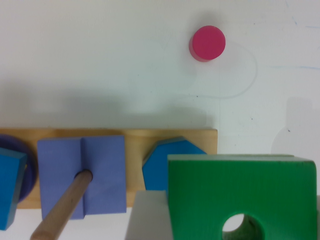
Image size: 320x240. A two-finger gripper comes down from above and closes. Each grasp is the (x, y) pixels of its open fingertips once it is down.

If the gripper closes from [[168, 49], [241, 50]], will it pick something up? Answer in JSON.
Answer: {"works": true}

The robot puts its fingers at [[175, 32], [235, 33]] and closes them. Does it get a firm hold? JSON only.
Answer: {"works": true}

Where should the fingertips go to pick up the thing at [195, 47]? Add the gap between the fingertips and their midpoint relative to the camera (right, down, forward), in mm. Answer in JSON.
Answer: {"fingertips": [[189, 24], [220, 66]], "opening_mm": 57, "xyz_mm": [49, -81, 337]}

